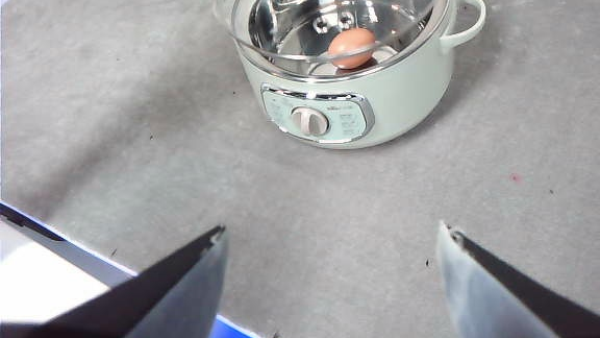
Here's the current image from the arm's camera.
Query: Find the true width of the knob @ 310,121. Answer in a sentence.
Result: I'd estimate 4 centimetres.
Query: The knob @ 310,121 — depth? Answer in a sentence.
Result: I'd estimate 47 centimetres.
Query: Work out how far the egg @ 352,39 is from the camera's viewpoint. Answer in a sentence.
Result: That's 54 centimetres.
